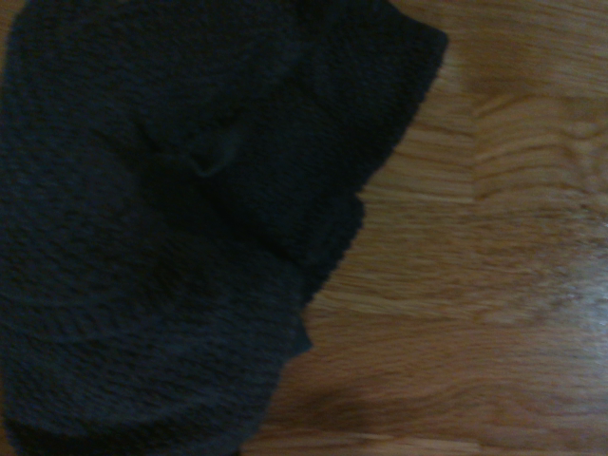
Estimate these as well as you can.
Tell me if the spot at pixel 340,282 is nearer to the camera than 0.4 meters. yes
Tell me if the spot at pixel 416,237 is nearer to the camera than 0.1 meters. no
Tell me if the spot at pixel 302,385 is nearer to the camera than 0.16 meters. no
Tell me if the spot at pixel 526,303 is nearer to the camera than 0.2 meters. no
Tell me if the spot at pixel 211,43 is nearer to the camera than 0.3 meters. yes
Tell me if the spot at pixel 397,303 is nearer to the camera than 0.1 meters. no
